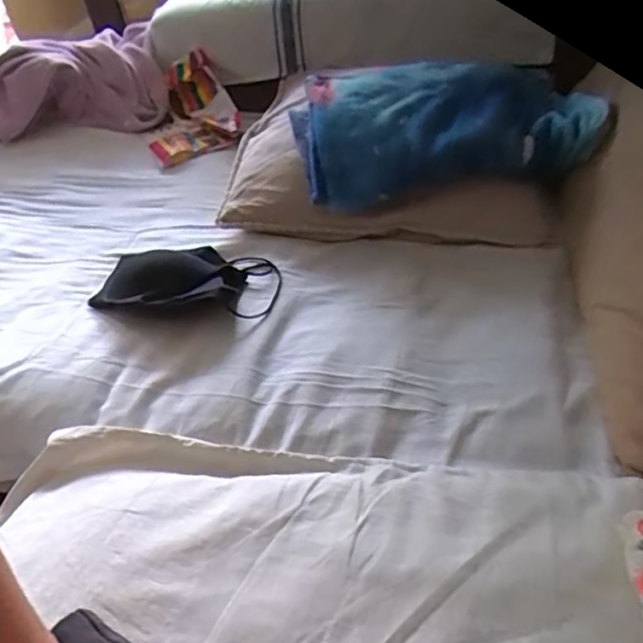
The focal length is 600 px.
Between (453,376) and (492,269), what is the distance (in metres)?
0.204

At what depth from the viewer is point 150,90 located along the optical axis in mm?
1082

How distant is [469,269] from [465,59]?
343 mm

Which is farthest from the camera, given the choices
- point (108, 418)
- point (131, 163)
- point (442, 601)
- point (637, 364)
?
point (131, 163)

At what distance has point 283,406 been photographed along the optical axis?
618 mm

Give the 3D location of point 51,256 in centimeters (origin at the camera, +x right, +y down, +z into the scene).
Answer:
(-39.3, -9.5, 87.5)

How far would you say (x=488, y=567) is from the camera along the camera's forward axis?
0.449m

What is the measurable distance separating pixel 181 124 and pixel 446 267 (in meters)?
0.561

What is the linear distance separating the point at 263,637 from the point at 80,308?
0.499 m

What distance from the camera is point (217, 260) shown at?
790mm

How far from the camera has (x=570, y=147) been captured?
0.806 m

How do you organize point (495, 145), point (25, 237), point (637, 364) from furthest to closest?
point (25, 237) → point (495, 145) → point (637, 364)

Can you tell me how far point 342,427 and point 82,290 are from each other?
0.431 meters

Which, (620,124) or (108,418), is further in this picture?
(620,124)

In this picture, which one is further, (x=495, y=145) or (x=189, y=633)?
(x=495, y=145)

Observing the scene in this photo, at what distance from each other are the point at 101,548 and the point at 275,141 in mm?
587

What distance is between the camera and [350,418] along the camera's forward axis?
59.9 cm

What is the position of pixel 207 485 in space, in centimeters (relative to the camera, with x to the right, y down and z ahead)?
(-10.7, 15.4, 56.5)

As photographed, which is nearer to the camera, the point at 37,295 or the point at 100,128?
the point at 37,295

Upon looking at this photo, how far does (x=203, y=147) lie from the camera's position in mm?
994

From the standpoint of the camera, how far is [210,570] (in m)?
0.482

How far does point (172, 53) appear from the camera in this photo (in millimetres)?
1060

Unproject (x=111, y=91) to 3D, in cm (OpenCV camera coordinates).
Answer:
(-37.0, -40.4, 105.7)
